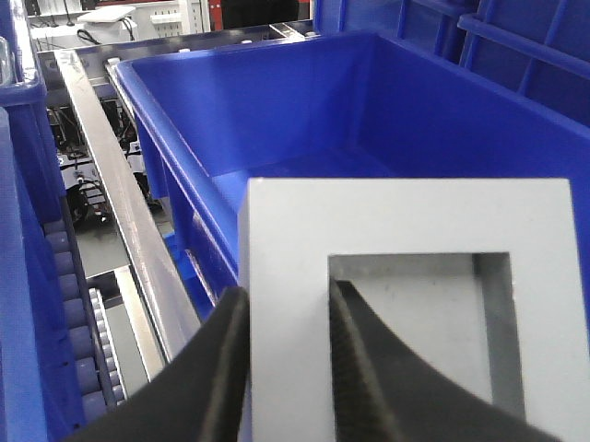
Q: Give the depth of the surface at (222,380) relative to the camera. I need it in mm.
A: 77 mm
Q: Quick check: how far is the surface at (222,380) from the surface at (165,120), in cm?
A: 33.7 cm
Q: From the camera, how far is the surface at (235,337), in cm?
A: 9.5 cm
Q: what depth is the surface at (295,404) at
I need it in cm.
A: 10.5 cm
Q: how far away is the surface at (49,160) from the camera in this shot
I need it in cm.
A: 50.9 cm
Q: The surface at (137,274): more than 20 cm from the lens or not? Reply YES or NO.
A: YES
